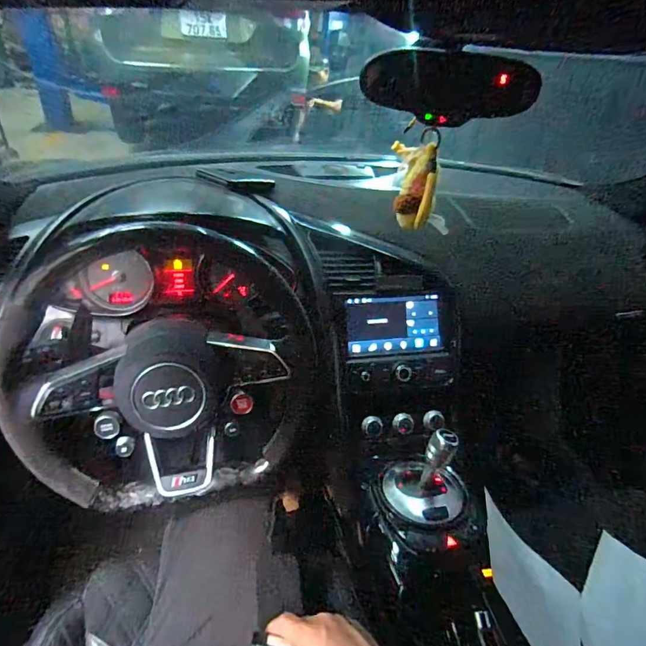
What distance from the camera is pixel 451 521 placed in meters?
0.618

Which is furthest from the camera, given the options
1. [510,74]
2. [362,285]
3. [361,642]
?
[362,285]

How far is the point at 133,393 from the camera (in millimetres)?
474

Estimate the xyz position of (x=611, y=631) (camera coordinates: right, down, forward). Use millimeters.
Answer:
(430, 459, 639)

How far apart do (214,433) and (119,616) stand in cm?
34.9

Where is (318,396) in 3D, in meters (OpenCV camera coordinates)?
(-0.008, 0.124, 0.716)

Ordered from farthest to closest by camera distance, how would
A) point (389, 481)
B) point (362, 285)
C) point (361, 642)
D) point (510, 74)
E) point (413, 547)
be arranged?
point (362, 285) → point (389, 481) → point (413, 547) → point (510, 74) → point (361, 642)

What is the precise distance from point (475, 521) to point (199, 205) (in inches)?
26.54

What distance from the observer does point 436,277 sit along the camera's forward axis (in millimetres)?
765

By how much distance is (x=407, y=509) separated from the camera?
25.29 inches

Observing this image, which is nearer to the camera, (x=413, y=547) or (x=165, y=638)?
(x=165, y=638)

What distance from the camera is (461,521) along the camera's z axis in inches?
24.22

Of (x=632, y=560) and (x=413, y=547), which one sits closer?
(x=413, y=547)

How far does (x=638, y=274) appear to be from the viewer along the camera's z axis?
648 mm

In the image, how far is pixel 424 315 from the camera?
768 millimetres

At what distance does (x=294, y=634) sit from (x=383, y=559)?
0.212 metres

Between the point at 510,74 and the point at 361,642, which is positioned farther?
the point at 510,74

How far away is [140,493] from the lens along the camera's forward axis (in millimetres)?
508

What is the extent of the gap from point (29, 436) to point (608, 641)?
834 millimetres

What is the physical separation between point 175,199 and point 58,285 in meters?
0.237

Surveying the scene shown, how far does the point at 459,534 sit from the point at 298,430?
28.1 cm

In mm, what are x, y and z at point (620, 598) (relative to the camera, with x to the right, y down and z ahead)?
(465, 431, 671)

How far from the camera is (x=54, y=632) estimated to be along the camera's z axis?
0.573 m
